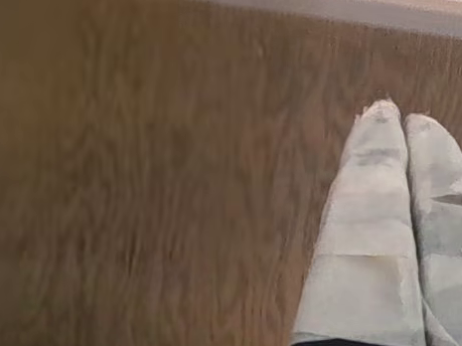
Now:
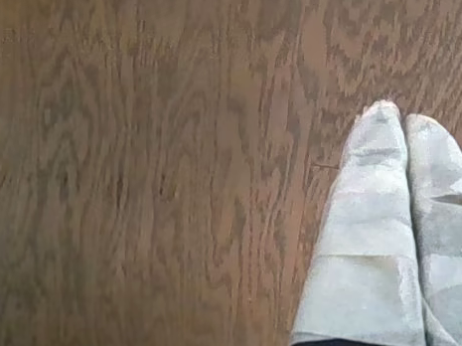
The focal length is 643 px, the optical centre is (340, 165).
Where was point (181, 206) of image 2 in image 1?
[188, 268]
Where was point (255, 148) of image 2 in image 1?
[259, 214]
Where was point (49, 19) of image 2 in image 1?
[75, 98]
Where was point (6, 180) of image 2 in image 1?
[26, 244]
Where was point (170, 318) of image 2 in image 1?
out of view
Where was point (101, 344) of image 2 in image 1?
out of view
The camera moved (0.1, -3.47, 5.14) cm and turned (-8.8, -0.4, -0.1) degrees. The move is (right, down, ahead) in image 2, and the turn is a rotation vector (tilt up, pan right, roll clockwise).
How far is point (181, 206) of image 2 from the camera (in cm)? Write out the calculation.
Same point in image 1: (188, 268)
Lens distortion: small
Without the rotation = (188, 268) rotated by (8.8, 0.4, 0.1) degrees = (195, 168)
Parallax in y = 168 - 206 = -38 px
Pixels from centre = 168 - 165 = 3 px
Depth = (focal length * move down - pixels from centre * move ahead) / parallax = (643 * (-3.47) - 3 * 5.14) / (-38) = (-2231.21 - 15.42) / (-38) = -2246.63 / (-38) = 59.1 cm
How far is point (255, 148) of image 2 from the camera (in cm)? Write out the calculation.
Same point in image 1: (259, 214)
Lens distortion: small
Without the rotation = (259, 214) rotated by (8.8, 0.4, 0.1) degrees = (264, 115)
Parallax in y = 115 - 148 = -33 px
Pixels from centre = 115 - 165 = -50 px
Depth = (focal length * move down - pixels from centre * move ahead) / parallax = (643 * (-3.47) - (-50) * 5.14) / (-33) = (-2231.21 - (-257)) / (-33) = -1974.21 / (-33) = 59.8 cm
